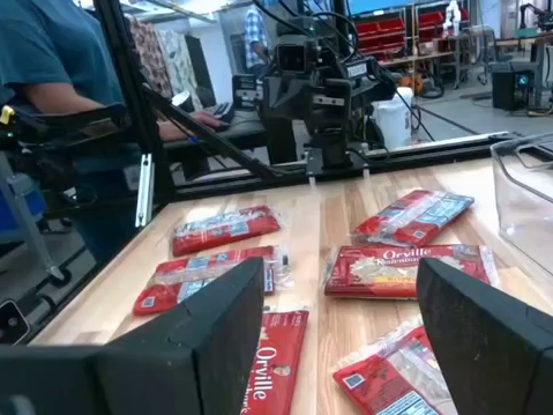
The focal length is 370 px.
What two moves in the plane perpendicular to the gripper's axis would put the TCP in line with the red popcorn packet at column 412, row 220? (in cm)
right by 12.4 cm, down by 12.2 cm
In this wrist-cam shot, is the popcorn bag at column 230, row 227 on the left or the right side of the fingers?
left
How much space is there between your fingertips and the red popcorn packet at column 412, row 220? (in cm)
38.1 cm
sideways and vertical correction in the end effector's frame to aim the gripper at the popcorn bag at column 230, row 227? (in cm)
left by 11.9 cm, down by 15.7 cm
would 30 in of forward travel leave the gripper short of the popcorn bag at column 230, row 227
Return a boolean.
false
